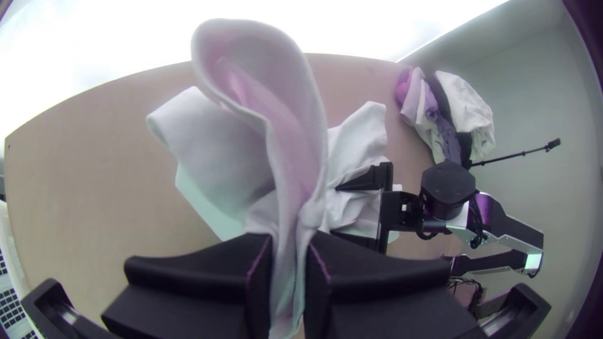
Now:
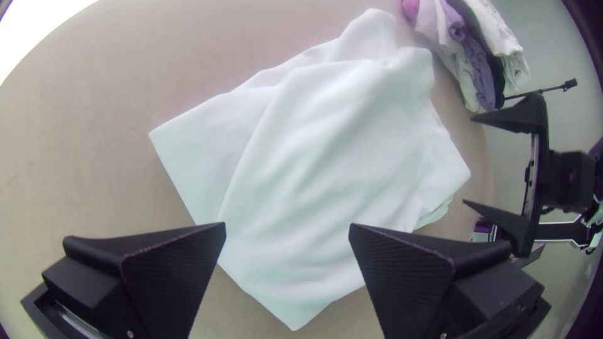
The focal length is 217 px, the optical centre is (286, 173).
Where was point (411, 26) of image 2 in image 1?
[399, 109]
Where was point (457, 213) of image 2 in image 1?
[415, 246]
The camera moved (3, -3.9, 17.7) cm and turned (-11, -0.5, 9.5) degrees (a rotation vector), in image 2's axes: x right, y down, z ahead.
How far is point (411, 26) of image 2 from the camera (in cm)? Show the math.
In image 1: (399, 109)
Lens distortion: too large to triangulate
Depth by eye ≈ 30.8 cm
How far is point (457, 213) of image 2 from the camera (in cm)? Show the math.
In image 1: (415, 246)
Lens distortion: too large to triangulate
Depth by eye ≈ 32.2 cm
